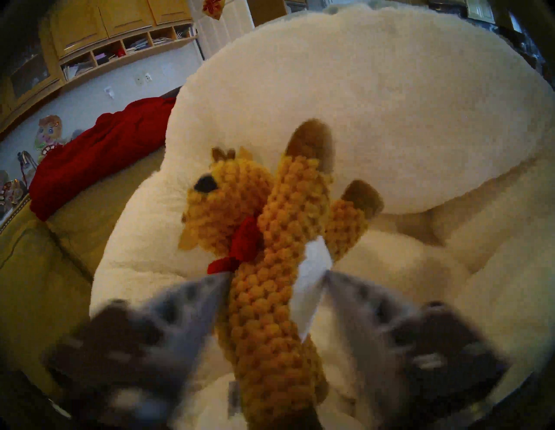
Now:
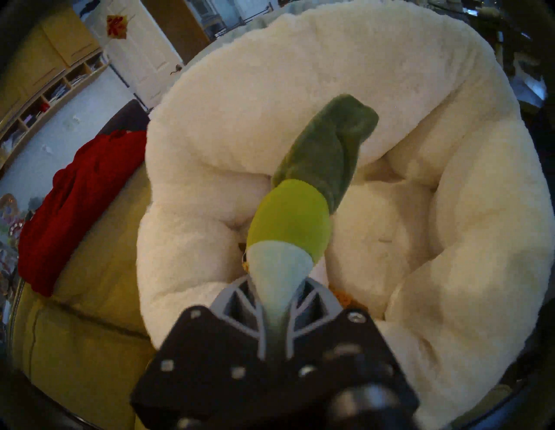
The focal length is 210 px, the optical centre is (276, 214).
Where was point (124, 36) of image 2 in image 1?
[218, 18]
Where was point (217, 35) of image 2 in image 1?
hidden
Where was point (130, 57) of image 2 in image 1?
[216, 40]
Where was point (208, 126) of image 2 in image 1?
[237, 106]
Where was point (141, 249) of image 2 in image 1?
[126, 211]
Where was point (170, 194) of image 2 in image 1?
[178, 167]
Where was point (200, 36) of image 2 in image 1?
hidden
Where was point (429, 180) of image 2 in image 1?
[472, 258]
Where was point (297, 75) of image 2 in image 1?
[354, 74]
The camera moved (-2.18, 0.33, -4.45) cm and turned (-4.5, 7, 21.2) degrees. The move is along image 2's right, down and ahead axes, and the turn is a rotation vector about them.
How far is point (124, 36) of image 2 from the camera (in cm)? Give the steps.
Match in image 1: (218, 18)
Lens distortion: too large to triangulate
Estimated depth ≈ 158.5 cm
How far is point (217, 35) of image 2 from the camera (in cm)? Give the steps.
Match in image 1: hidden, so can't triangulate
Estimated depth ≈ 259.1 cm
